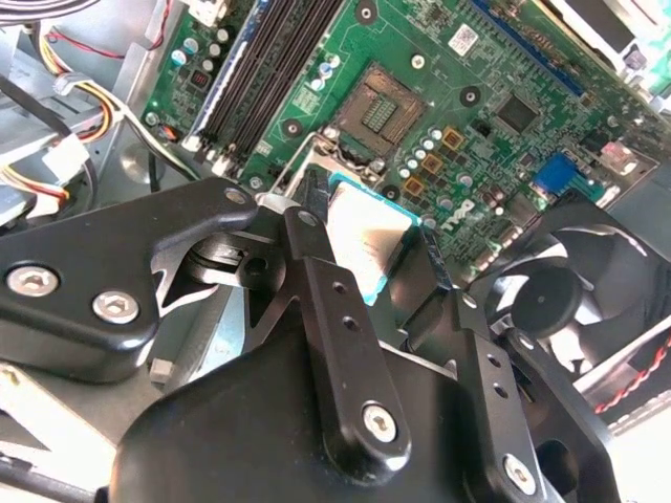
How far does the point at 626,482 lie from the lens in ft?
0.283

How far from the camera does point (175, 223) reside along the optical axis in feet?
0.295

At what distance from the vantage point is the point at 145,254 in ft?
0.259

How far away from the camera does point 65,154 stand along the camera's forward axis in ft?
0.619

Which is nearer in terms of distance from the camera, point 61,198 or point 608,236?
point 608,236

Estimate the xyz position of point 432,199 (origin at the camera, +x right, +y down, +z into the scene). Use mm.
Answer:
(64, -32, 272)

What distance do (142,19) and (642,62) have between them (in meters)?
0.281

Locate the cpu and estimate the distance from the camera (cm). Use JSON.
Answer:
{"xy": [362, 246], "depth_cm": 15.2}

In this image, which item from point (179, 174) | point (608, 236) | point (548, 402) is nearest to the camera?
point (548, 402)

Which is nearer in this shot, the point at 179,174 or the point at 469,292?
the point at 469,292

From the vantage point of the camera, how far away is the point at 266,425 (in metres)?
0.063

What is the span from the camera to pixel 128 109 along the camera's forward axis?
0.784ft

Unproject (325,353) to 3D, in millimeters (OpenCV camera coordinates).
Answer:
(-2, 18, 72)

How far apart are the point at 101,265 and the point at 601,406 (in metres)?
0.170

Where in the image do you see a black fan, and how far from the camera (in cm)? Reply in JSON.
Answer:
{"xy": [549, 293], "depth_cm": 18.9}

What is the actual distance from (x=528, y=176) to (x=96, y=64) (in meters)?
0.274

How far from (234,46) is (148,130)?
0.283ft

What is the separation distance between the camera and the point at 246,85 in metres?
0.234

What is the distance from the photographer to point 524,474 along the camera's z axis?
70mm
